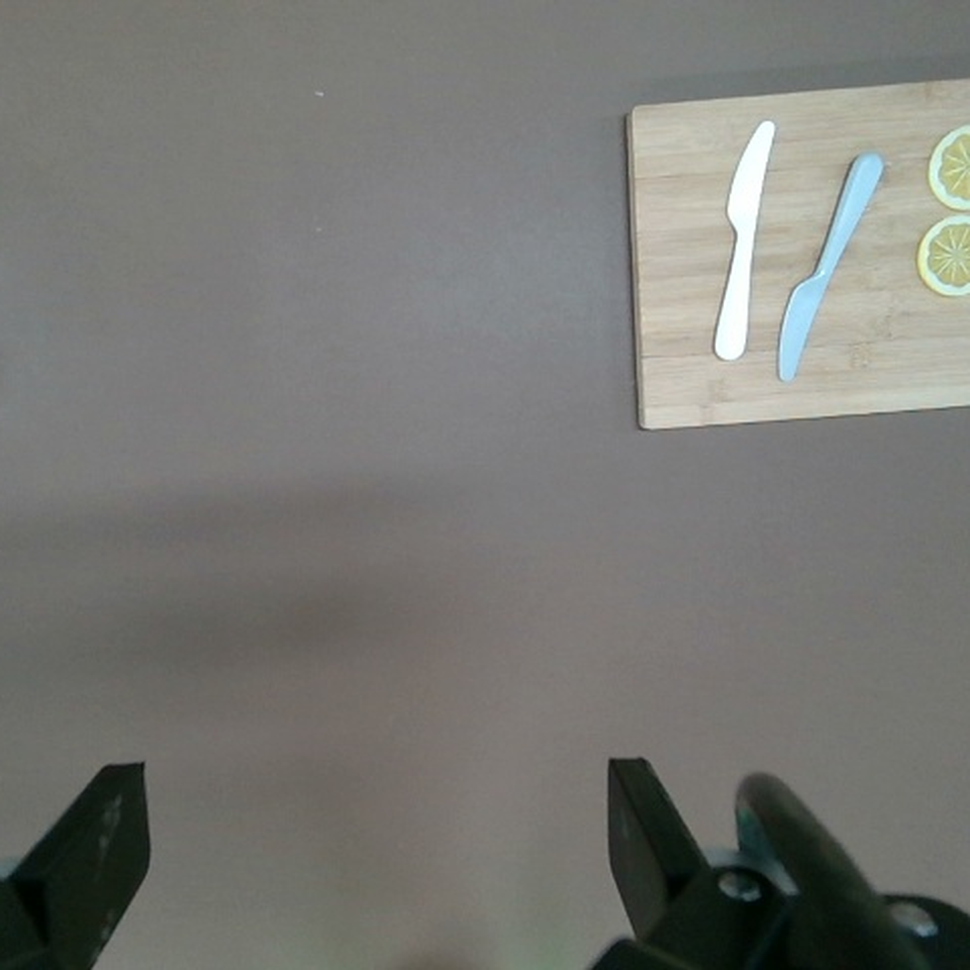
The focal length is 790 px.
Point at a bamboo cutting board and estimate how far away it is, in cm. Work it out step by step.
Position in the image: (894, 344)
Endpoints: (843, 89), (867, 410)
Size in pixels = sqrt((867 - 843)^2 + (410 - 89)^2) = 322 px
True size: about 23.7 cm
Depth = focal length * true size / size in pixels = 790 * 23.7 / 322 = 58.1 cm
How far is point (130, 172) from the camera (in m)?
0.589
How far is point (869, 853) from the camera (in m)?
0.668
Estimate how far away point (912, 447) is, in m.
0.615
